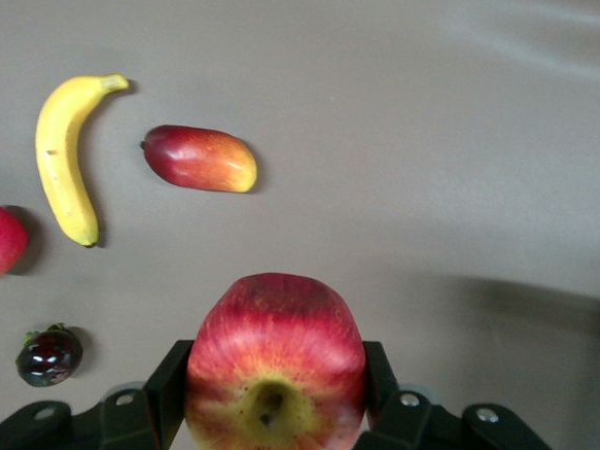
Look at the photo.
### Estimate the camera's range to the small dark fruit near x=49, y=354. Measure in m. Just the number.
0.428

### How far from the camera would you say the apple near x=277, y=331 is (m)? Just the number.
0.130

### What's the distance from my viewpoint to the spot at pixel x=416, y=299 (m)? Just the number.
0.469

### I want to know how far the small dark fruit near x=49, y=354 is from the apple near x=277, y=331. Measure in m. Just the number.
0.410

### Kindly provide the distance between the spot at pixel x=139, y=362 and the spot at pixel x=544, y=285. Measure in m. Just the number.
0.490

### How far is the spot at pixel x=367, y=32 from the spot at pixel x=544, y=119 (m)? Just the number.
0.227

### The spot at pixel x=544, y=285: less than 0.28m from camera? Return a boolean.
false

